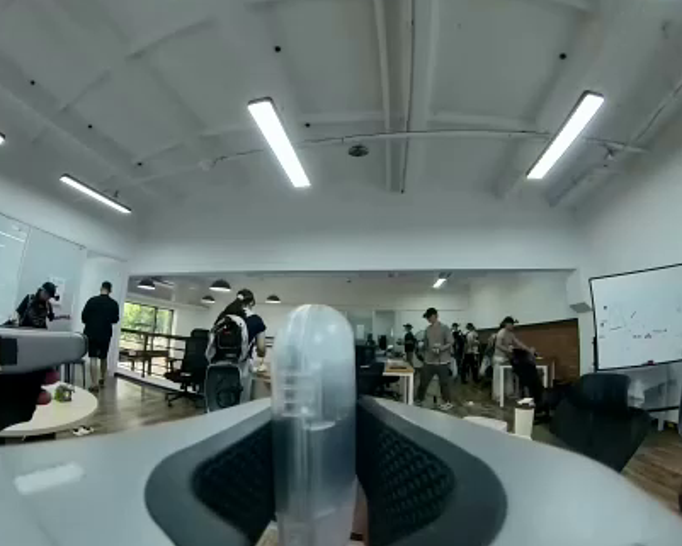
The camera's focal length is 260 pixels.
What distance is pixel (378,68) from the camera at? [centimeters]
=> The depth is 199.6 cm.
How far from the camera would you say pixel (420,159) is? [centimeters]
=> I'd estimate 296.8 cm.
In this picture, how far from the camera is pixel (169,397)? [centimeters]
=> Roughly 302.5 cm from the viewpoint.
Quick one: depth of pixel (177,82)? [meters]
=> That's 2.079 m.
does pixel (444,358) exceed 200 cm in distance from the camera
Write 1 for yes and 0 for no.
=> 1
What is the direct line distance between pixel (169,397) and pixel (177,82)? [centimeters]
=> Roughly 401.9 cm in a straight line.
